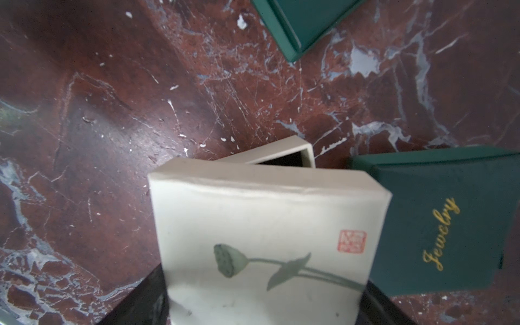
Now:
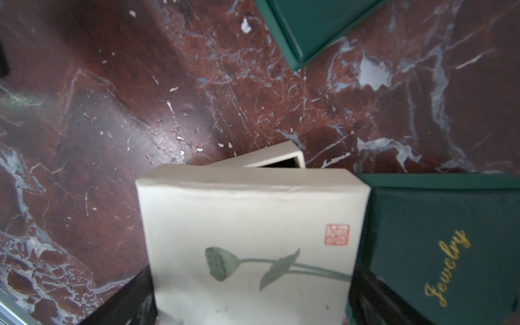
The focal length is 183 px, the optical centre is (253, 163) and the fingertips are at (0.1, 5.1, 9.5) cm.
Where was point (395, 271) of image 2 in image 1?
[396, 242]
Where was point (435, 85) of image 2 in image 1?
[418, 69]
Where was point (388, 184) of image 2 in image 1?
[384, 161]
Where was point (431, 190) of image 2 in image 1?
[424, 163]
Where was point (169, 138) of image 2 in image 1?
[172, 136]
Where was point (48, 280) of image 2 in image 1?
[52, 292]
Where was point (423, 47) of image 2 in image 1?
[406, 35]
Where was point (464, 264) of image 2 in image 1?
[455, 229]
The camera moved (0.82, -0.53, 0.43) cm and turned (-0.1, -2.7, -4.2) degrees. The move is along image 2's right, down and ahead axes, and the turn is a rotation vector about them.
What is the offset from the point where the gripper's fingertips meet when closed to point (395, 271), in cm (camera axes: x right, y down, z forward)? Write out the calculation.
In image 1: (396, 242)
Lens distortion: small
Without the rotation = (396, 242) rotated by (0.1, 2.7, 4.2) degrees = (404, 256)
Disparity in y = 256 - 271 = -15 px
Pixels from centre = 256 - 163 = 93 px
Depth = (focal length × move down - pixels from centre × move ahead) / disparity = (183 × (-0.53) - 93 × 0.43) / (-15) = (-96.99 - 39.99) / (-15) = -136.98 / (-15) = 9.1 cm
Right of the camera ≈ 7.1 cm
Down from the camera ≈ 5.0 cm
From the fingertips = (right, down, depth) - fingertips = (7.1, 5.0, 9.1) - (0.1, 5.1, 9.5) = (7.0, -0.1, -0.4) cm
Would closing now pinch that exact spot? no
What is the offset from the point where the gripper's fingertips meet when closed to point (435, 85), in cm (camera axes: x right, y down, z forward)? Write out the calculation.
In image 1: (418, 69)
Lens distortion: small
Without the rotation = (418, 69) rotated by (0.1, 2.7, 4.2) degrees = (441, 77)
Disparity in y = 77 - 85 = -8 px, too small to triangulate
Depth by eye ≈ 10.7 cm
Right of the camera ≈ 10.7 cm
Down from the camera ≈ -4.3 cm
From the fingertips = (right, down, depth) - fingertips = (10.7, -4.3, 10.7) - (0.1, 5.1, 9.5) = (10.6, -9.4, 1.2) cm
Would closing now pinch that exact spot? no
